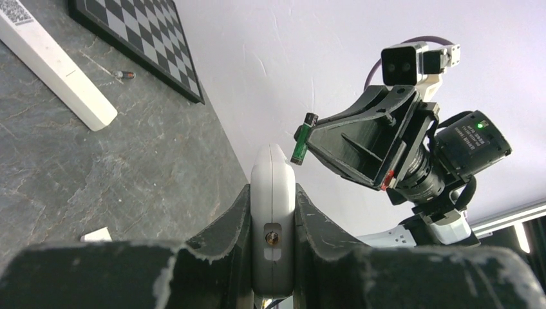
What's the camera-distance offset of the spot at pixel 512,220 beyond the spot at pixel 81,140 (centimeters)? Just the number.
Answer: 48.0
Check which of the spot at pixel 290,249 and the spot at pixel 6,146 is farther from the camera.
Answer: spot at pixel 6,146
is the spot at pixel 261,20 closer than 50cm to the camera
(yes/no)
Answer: no
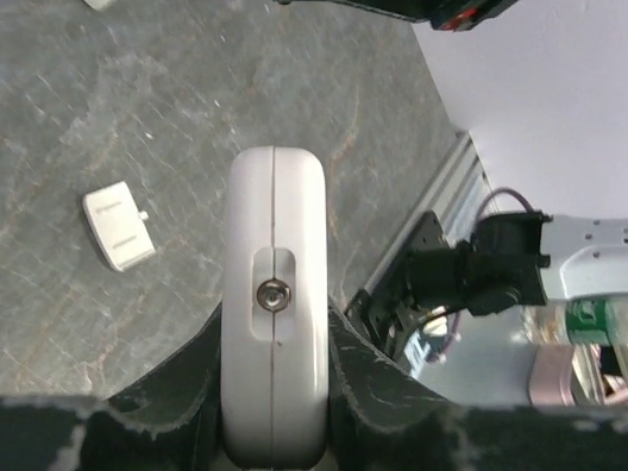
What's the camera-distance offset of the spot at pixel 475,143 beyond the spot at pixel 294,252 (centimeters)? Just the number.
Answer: 69.9
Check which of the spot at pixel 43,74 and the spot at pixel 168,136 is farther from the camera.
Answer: spot at pixel 168,136
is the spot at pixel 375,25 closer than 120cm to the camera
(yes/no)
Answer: yes
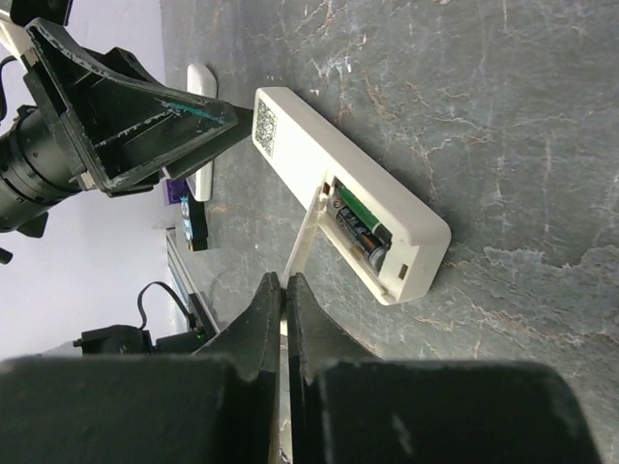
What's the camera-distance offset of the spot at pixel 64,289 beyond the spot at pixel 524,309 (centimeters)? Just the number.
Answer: 58.2
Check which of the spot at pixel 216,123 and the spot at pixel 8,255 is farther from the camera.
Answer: spot at pixel 8,255
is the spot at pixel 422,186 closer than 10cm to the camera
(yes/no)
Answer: no
